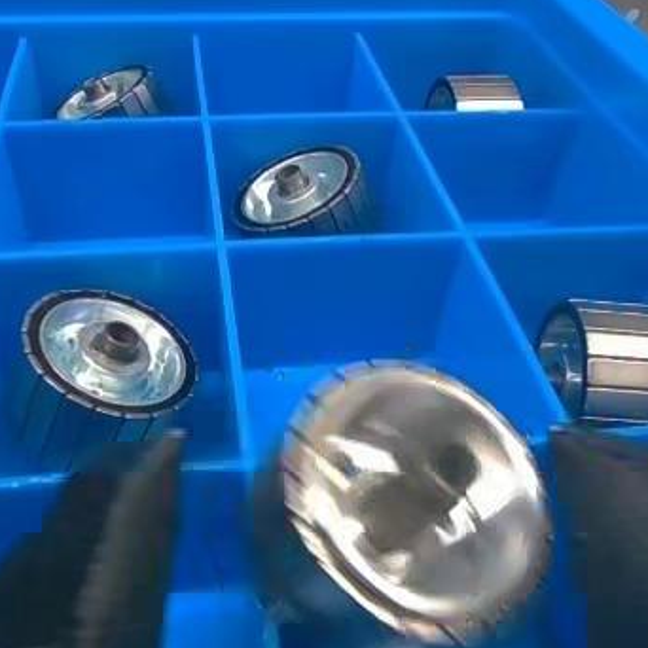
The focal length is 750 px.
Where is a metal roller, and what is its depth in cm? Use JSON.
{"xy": [108, 372], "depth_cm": 15.0}
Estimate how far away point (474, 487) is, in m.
0.10
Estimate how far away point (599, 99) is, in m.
0.19
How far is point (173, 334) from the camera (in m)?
0.16
